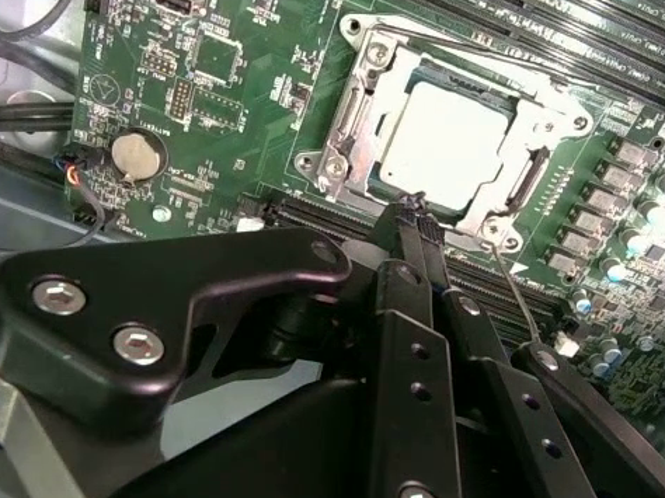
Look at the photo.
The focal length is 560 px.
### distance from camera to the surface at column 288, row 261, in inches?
4.2

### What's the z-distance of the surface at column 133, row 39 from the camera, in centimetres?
21.8

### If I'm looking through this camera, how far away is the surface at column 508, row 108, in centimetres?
20.8

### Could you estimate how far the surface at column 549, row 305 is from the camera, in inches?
9.6

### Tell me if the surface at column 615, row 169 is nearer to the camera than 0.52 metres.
yes

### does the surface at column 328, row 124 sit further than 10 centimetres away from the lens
yes

